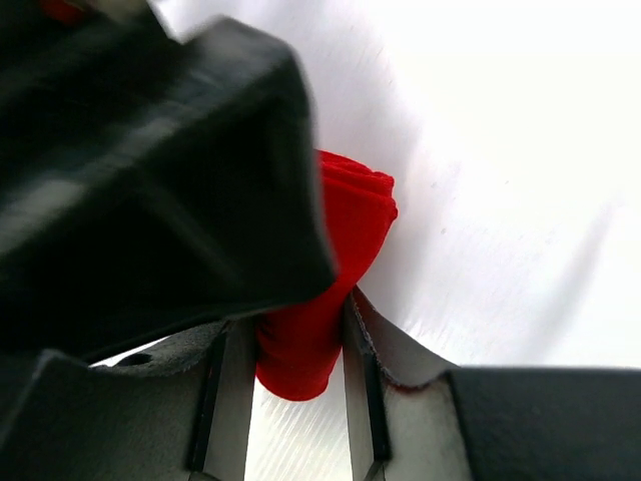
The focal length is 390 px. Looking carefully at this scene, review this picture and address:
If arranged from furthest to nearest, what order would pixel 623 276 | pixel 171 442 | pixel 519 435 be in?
pixel 623 276 → pixel 171 442 → pixel 519 435

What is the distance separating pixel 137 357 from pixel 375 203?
8.0 centimetres

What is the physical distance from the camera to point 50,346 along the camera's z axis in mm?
64

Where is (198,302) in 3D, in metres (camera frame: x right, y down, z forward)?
(-0.025, 0.012, 0.081)

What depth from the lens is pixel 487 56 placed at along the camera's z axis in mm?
157

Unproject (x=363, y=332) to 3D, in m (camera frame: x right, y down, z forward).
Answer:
(0.011, 0.022, 0.096)

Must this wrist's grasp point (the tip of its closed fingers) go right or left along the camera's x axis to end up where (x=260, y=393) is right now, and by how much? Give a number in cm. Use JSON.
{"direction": "left", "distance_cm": 1.9}

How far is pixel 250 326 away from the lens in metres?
0.12

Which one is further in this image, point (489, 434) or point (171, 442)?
point (171, 442)

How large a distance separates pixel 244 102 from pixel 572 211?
0.482 feet

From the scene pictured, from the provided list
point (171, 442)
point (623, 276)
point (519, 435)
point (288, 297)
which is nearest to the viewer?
point (519, 435)

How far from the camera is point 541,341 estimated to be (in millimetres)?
157

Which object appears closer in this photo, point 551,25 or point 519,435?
point 519,435

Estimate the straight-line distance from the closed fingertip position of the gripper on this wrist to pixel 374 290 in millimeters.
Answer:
31

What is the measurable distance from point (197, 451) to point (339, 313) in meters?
0.07

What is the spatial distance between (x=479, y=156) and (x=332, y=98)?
65 mm

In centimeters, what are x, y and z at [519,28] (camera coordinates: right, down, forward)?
(8.1, -8.6, 15.6)

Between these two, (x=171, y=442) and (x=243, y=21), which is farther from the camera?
(x=243, y=21)

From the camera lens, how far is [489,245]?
15.8cm

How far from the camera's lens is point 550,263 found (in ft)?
0.51

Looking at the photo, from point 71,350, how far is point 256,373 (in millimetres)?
82

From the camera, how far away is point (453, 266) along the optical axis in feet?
0.52

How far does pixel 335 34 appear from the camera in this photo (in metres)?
0.16

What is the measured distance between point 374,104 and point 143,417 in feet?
0.47

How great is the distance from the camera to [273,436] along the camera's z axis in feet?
0.54

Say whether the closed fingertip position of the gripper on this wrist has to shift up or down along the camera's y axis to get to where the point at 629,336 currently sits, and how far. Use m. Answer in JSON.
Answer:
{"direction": "down", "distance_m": 0.019}

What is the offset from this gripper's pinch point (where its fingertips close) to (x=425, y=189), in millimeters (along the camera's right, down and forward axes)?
(49, -39, 10)
